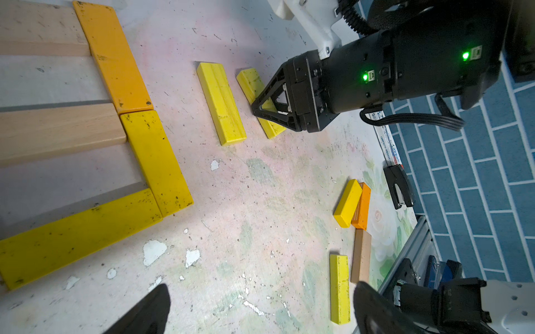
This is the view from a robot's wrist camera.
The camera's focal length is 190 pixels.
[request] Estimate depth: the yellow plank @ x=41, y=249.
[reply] 12.1 cm.
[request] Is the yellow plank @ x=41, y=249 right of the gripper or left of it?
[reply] Left.
